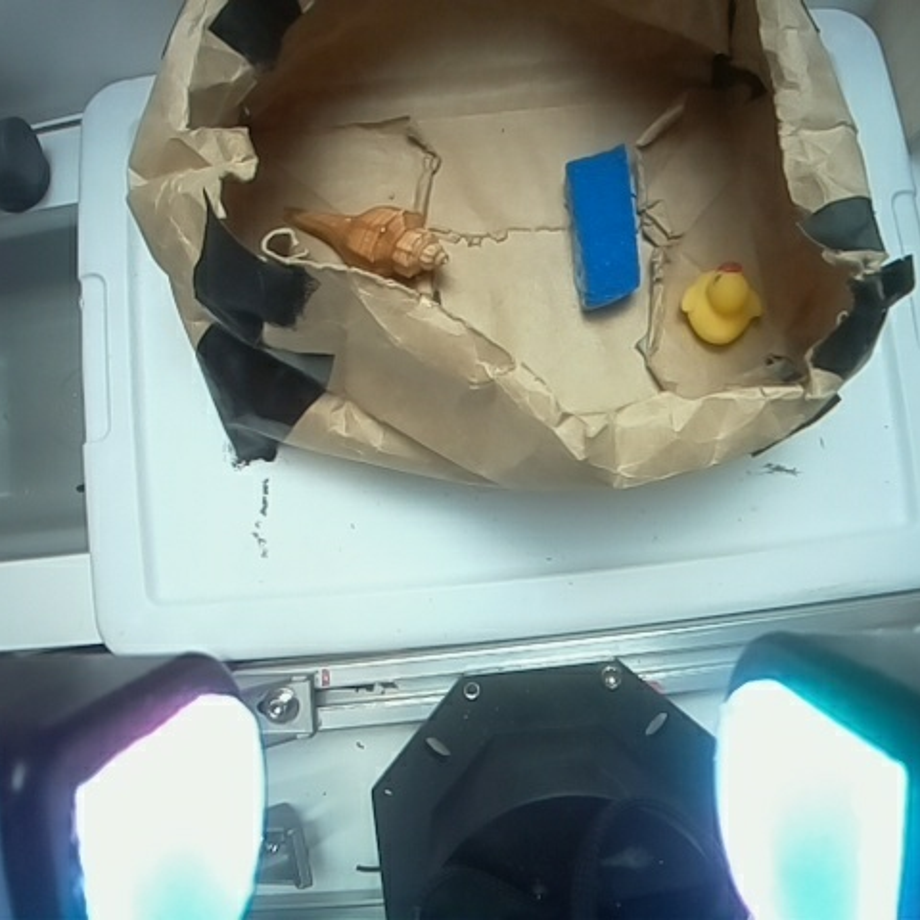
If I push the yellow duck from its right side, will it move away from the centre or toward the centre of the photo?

toward the centre

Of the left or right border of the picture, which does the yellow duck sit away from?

left

